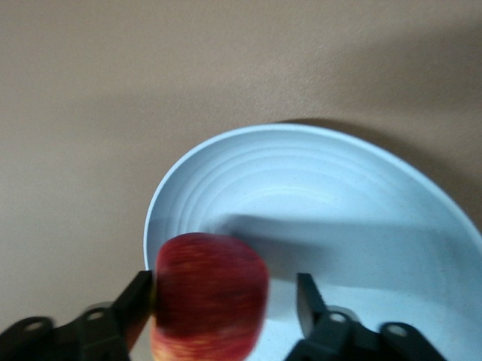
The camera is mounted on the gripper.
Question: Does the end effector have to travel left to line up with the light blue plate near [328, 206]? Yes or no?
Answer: no

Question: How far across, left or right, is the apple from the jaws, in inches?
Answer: 0.2 left

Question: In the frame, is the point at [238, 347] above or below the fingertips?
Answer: below

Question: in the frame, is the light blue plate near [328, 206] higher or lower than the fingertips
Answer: higher

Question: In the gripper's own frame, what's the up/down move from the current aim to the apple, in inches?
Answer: 0.7 up

